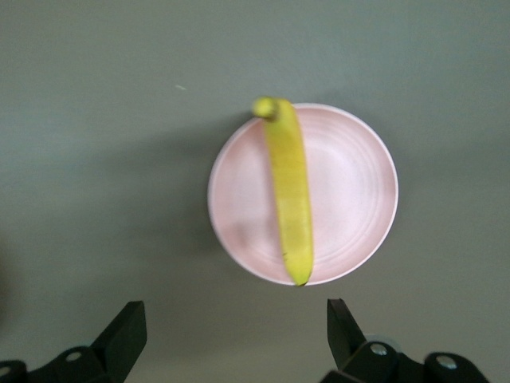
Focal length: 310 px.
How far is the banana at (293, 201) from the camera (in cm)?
31.8
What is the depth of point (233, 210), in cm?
35.2
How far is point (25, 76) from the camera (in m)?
0.328
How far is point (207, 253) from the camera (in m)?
0.376
